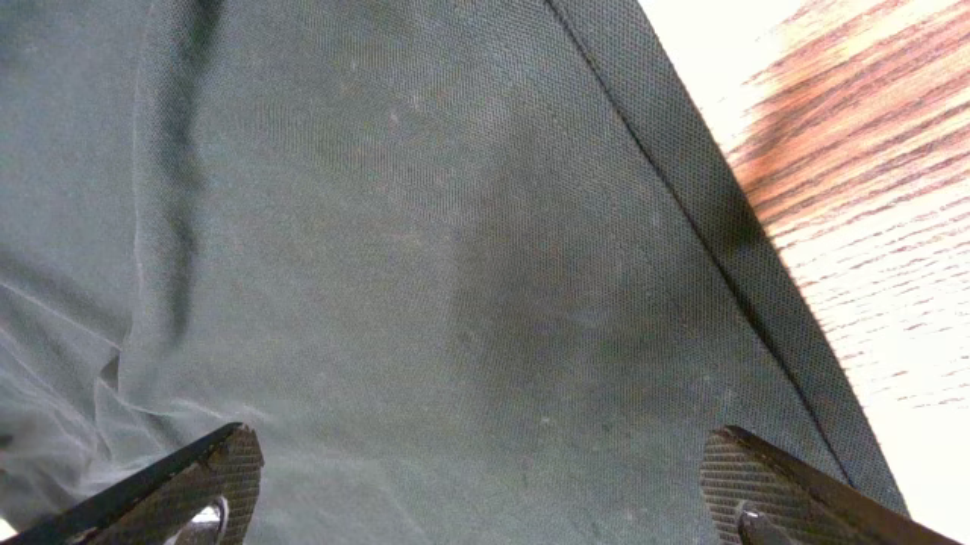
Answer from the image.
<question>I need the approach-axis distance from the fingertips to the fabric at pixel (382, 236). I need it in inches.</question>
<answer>3.3 inches.</answer>
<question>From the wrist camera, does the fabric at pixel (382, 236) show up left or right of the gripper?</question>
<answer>Left.</answer>
